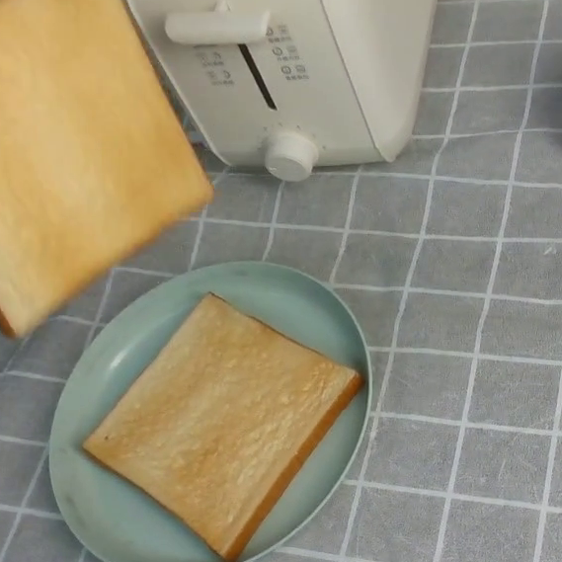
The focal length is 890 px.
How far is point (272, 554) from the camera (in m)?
0.459
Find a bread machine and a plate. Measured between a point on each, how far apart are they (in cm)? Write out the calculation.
Bread machine: pixel (288, 32), depth ≈ 45.2 cm
Plate: pixel (125, 527), depth ≈ 48.5 cm
Difference in the image plane ≈ 27.3 cm
Depth difference = 48.5 − 45.2 = 3.3 cm
Total distance = √(difference in the image plane² + depth difference²) = √(27.3² + 3.3²) = 27.5 cm
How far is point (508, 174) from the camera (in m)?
0.541
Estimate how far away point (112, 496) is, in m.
0.494
